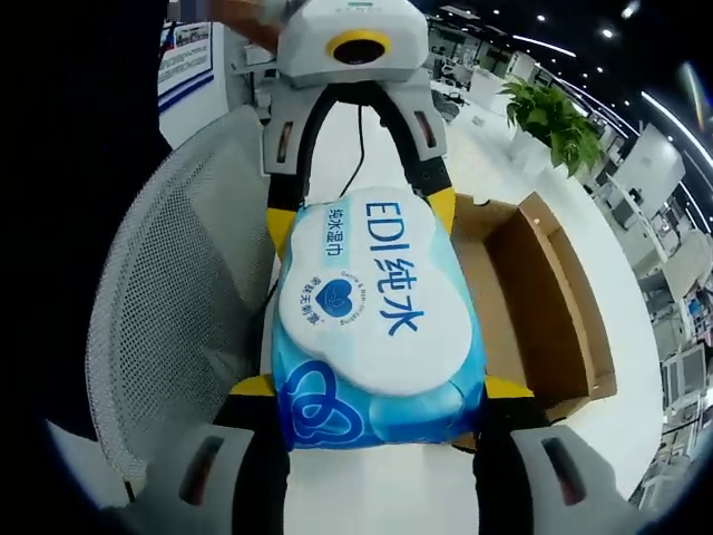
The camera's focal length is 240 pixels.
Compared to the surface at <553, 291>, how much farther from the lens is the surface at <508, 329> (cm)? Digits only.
4.6
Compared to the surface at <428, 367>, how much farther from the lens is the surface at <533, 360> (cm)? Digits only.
18.5
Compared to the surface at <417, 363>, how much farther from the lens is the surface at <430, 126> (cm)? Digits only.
5.4
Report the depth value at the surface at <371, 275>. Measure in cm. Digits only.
8.6
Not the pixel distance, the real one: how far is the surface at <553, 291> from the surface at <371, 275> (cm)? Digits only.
27.8
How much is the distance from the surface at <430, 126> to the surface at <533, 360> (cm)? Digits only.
30.9
